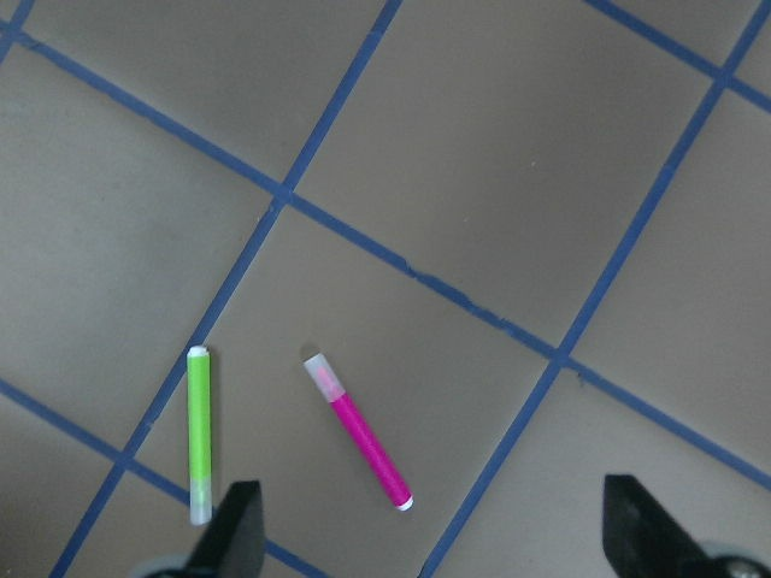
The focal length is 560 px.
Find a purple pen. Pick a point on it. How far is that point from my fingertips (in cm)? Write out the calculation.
Where the fingertips would meet: at (429, 490), depth ~ 16.0 cm
Purple pen: at (317, 366), depth ~ 41.6 cm
Ahead = object depth - fingertip depth = 41.6 - 16.0 = 25.6 cm
Right of the fingertips ~ -6.4 cm
Down from the fingertips ~ 0.0 cm
Total distance = sqrt(ahead**2 + right**2 + down**2) = sqrt(25.6**2 + (-6.4)**2 + 0.0**2) = 26.4 cm
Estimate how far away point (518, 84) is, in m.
0.410
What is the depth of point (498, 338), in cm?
41.8
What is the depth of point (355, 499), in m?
0.425
